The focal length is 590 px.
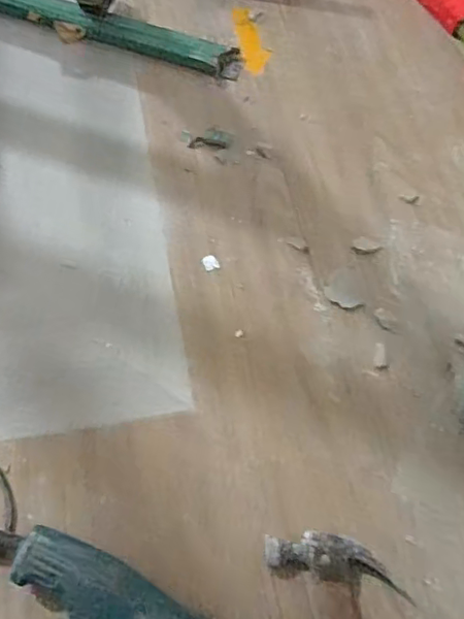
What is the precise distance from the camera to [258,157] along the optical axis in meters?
0.680

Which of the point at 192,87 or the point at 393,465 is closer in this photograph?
the point at 393,465

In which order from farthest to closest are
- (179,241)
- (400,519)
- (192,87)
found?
(192,87), (179,241), (400,519)

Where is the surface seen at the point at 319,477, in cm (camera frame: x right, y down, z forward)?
(7.7, 15.1, 57.2)

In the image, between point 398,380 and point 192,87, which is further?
point 192,87

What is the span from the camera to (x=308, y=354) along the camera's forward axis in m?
0.604

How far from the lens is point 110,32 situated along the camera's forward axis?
2.406 feet

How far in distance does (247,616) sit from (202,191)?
417mm

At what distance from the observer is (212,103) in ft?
2.317

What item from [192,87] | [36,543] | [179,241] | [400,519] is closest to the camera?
[36,543]

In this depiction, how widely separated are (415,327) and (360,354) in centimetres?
6.3

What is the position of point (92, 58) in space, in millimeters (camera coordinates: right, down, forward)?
(-180, -325, 719)

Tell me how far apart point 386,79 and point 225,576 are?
591mm

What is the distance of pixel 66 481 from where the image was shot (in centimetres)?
55.2

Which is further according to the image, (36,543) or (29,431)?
(29,431)

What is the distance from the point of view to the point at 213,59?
72.3 cm

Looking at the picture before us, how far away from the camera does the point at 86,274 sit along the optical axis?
626mm

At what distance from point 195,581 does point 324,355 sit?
9.30 inches

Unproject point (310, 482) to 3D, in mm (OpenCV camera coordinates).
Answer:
(69, 155, 569)

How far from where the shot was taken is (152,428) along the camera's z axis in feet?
1.892

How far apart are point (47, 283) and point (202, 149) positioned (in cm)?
24.0

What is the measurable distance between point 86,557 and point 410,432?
12.33 inches

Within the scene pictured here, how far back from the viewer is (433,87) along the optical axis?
0.737 metres
